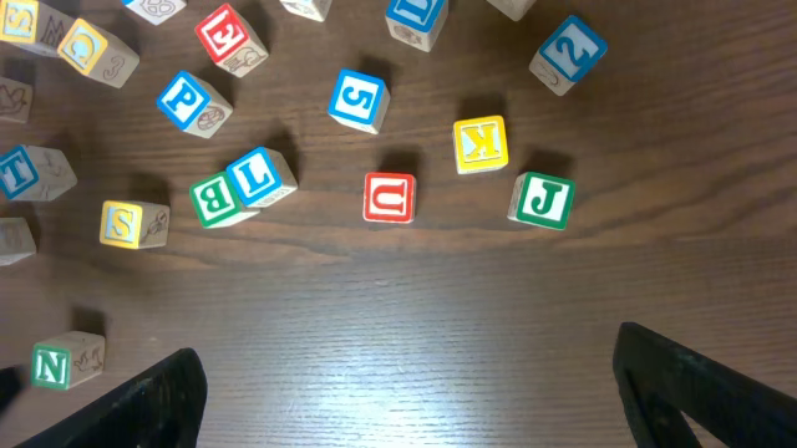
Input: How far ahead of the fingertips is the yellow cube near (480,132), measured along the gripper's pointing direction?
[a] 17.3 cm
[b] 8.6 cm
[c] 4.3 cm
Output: [a]
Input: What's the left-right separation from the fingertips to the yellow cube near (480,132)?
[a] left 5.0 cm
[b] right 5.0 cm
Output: [b]
